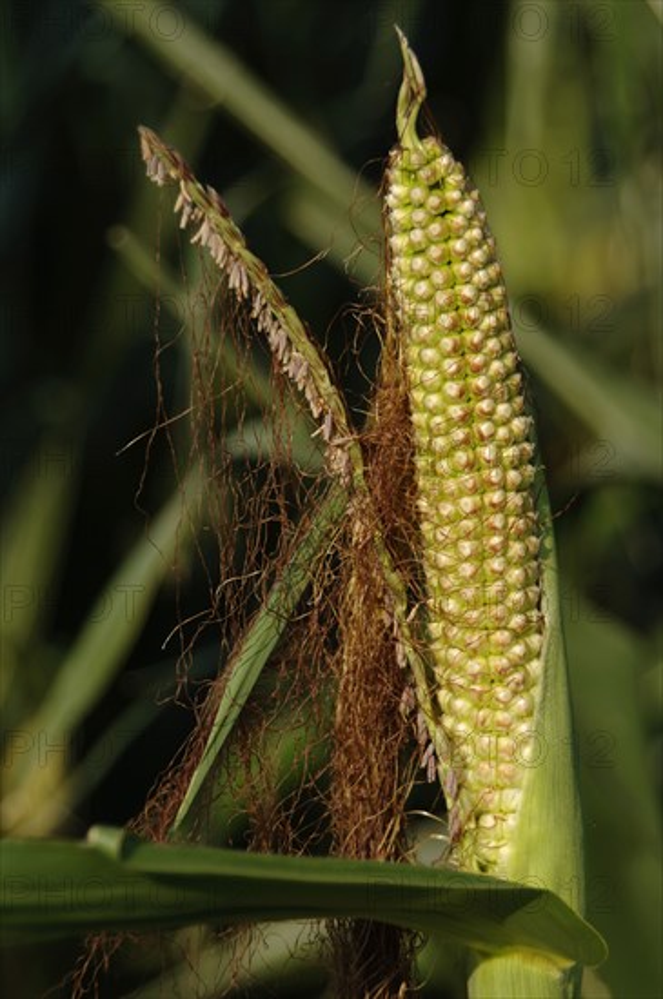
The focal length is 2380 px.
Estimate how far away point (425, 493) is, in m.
0.568
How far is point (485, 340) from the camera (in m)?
0.552
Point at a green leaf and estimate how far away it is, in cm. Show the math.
Position in the image: (266, 636)
Endpoints: (175, 832), (338, 491)
Apparent size = sqrt((338 - 175)^2 + (832 - 491)^2) = 378 px
True size: about 9.2 cm
Depth = focal length * true size / apparent size = 2380 * 9.2 / 378 = 57.9 cm
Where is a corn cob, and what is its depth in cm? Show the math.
Position in the image: (465, 482)
Endpoints: (407, 53), (502, 867)
Apparent size = sqrt((502 - 407)^2 + (867 - 53)^2) = 820 px
True size: about 19.3 cm
Depth = focal length * true size / apparent size = 2380 * 19.3 / 820 = 56.0 cm
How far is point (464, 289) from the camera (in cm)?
54.8
